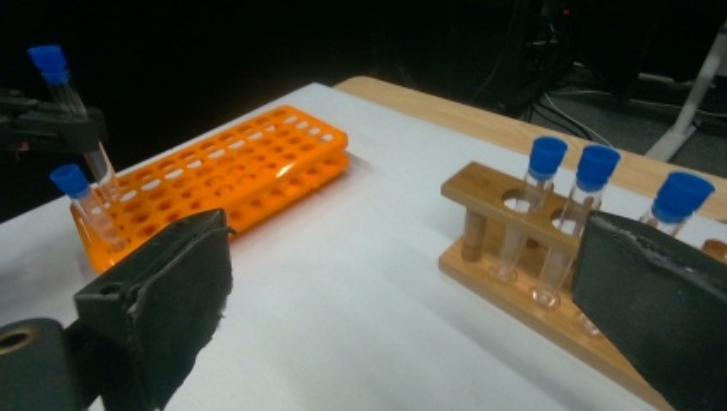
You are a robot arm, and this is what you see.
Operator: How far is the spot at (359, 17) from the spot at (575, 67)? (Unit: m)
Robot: 1.20
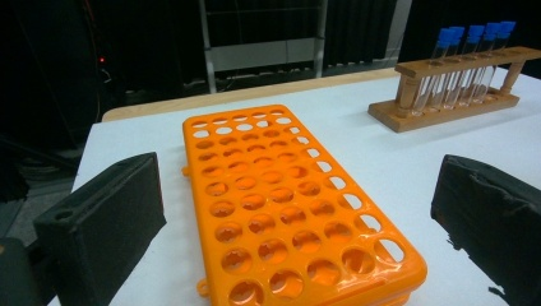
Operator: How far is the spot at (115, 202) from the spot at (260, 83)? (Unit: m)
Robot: 2.20
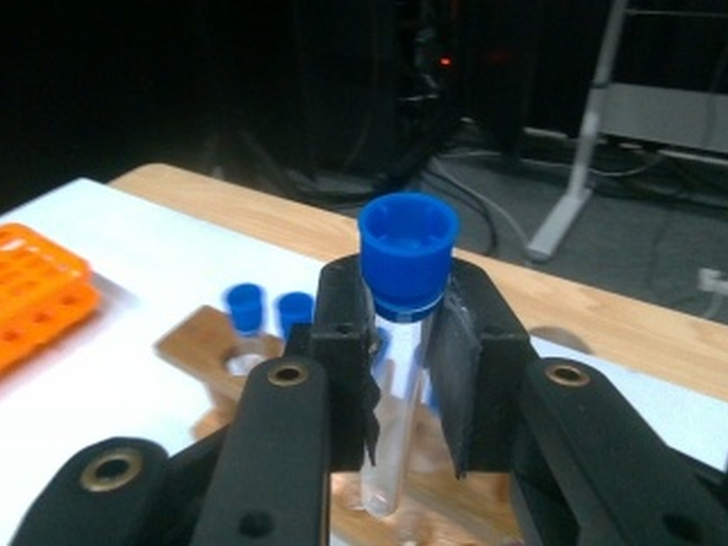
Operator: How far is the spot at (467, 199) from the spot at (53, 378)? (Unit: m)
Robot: 1.57
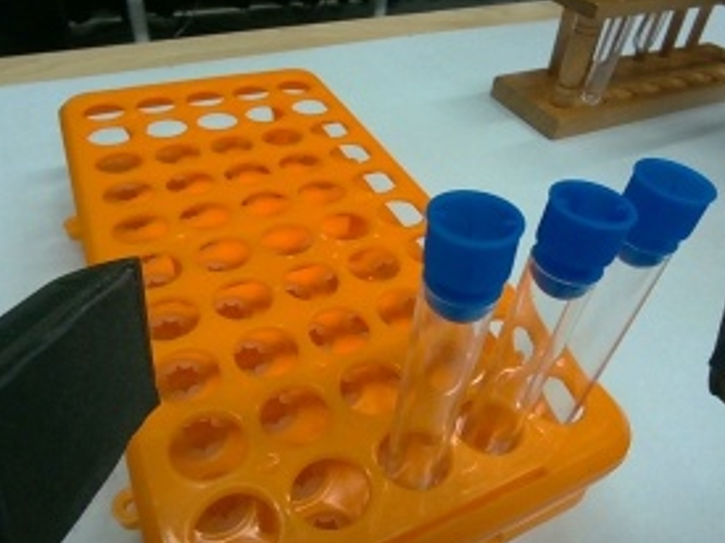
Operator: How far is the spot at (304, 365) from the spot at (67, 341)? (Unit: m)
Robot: 0.10
